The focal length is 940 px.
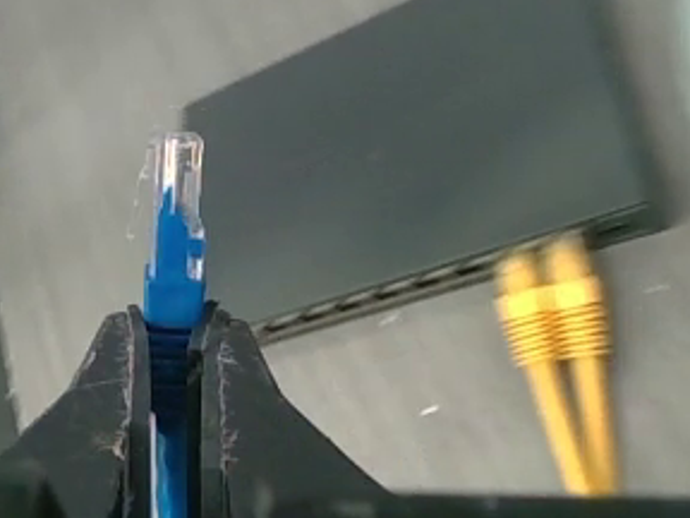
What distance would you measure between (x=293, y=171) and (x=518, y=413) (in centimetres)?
11.0

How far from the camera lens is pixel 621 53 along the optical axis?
0.311 m

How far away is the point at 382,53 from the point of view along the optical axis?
32.7 centimetres

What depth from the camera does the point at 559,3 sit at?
0.977 feet

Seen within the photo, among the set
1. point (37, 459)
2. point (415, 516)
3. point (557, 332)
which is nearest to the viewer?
point (415, 516)

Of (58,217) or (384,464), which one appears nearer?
(384,464)

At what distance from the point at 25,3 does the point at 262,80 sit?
0.214m

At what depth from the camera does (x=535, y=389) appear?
294mm

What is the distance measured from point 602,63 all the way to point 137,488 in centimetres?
22.9

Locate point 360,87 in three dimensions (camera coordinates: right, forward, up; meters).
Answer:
(0.005, 0.328, 0.059)

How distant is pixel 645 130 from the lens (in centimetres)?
30.0

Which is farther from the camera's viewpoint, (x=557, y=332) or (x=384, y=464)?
(x=384, y=464)

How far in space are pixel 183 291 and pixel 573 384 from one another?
0.567 ft

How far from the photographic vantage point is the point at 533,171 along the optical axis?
287 mm

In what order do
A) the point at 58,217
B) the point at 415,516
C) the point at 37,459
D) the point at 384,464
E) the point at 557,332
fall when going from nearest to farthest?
the point at 415,516 → the point at 37,459 → the point at 557,332 → the point at 384,464 → the point at 58,217

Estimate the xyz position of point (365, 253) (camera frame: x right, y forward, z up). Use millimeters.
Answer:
(6, 308, 2)

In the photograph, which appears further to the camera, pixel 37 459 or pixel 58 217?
pixel 58 217

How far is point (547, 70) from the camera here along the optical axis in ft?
0.964

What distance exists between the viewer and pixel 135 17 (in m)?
0.441

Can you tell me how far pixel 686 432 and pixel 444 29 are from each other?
143 mm

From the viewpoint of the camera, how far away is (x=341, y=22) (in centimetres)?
37.3

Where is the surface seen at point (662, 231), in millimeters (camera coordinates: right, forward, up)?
(91, 289, 8)

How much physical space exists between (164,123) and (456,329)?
17.2 cm
